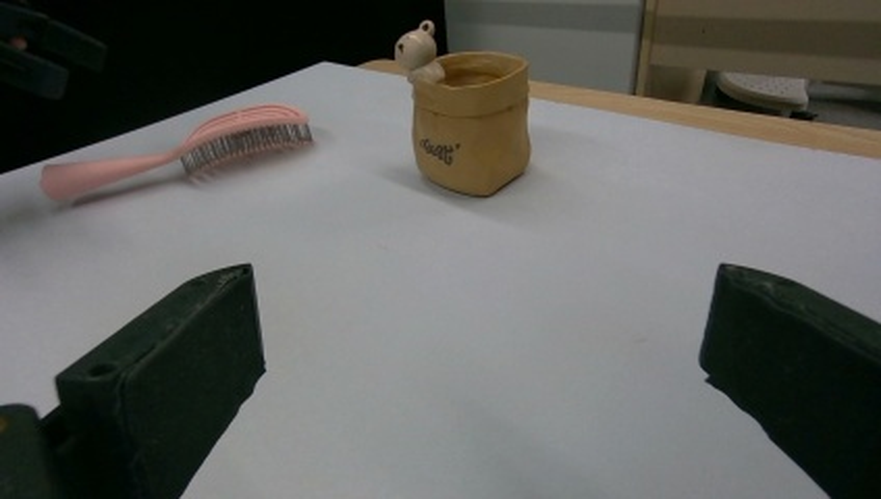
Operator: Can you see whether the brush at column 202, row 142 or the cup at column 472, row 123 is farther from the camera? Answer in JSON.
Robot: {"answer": "brush"}
